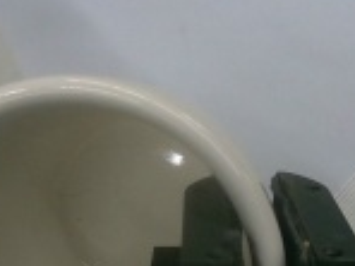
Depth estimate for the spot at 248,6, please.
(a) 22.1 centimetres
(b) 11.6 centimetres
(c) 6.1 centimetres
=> a
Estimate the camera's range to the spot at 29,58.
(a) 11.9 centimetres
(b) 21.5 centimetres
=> b
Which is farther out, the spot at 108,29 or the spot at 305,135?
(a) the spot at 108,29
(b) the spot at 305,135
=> a
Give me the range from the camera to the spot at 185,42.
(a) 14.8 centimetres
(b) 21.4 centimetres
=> b
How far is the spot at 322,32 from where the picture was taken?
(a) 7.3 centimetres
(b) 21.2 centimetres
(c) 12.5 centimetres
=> b
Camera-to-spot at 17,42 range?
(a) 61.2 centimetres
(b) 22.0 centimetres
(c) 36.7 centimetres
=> b
